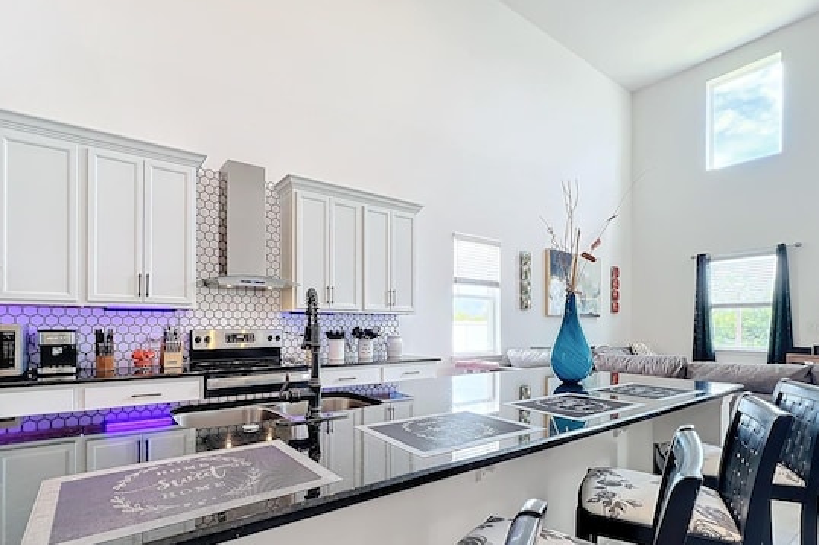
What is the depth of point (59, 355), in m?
2.527
